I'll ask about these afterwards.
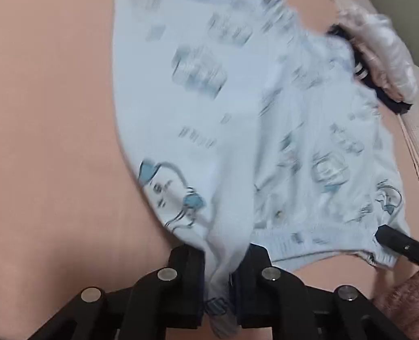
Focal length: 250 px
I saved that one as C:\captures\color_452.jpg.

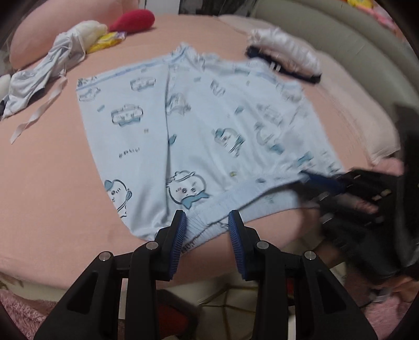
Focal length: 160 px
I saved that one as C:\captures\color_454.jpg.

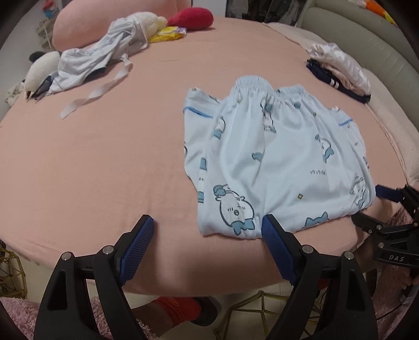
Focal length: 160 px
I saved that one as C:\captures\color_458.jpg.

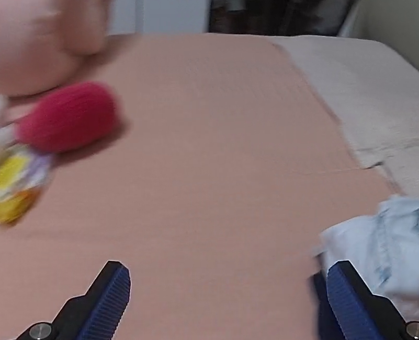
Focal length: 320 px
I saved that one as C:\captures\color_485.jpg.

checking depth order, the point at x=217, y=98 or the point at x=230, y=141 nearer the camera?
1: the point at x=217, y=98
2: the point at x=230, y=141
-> 2
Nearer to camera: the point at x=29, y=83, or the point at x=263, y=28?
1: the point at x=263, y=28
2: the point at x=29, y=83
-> 2
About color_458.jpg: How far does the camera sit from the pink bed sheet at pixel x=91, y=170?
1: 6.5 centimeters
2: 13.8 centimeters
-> 2
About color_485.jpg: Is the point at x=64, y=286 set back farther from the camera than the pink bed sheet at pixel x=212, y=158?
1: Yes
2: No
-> 2
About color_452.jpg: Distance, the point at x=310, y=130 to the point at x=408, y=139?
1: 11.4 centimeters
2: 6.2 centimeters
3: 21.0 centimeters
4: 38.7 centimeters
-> 4
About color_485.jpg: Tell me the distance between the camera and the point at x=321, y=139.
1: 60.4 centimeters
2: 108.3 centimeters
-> 1
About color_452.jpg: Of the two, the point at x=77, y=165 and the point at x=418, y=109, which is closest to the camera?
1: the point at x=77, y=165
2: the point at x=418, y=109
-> 1
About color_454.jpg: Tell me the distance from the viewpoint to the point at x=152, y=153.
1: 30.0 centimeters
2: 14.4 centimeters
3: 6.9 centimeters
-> 2
